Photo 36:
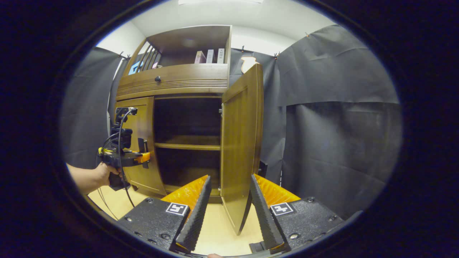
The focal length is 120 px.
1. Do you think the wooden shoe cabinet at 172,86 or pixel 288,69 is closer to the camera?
wooden shoe cabinet at 172,86
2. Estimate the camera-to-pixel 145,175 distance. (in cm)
14.9
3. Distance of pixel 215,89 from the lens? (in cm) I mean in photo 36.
13.6
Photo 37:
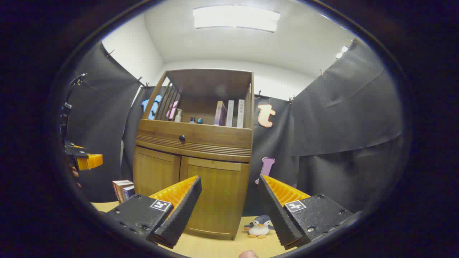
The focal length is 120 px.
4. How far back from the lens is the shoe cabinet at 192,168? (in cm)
38.2
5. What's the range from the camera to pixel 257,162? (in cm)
91.8
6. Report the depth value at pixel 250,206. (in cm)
79.4
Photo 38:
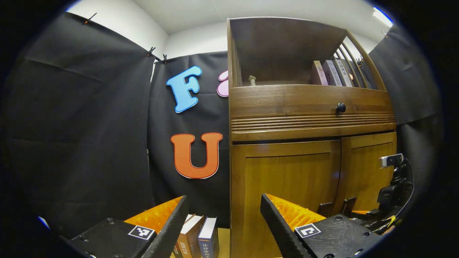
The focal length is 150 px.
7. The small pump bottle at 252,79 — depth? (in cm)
65.3
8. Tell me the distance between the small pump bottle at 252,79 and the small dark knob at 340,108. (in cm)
46.9
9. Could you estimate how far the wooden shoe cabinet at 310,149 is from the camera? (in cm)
28.0
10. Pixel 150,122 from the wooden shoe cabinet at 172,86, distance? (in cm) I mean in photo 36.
7.0
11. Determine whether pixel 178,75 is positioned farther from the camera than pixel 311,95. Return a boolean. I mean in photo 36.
false
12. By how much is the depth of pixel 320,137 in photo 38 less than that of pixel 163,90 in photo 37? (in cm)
45.3
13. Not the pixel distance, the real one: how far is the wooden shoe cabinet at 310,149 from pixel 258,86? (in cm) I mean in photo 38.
20.0
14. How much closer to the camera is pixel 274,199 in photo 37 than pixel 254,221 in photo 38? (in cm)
19.6
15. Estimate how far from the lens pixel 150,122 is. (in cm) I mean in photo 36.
14.1
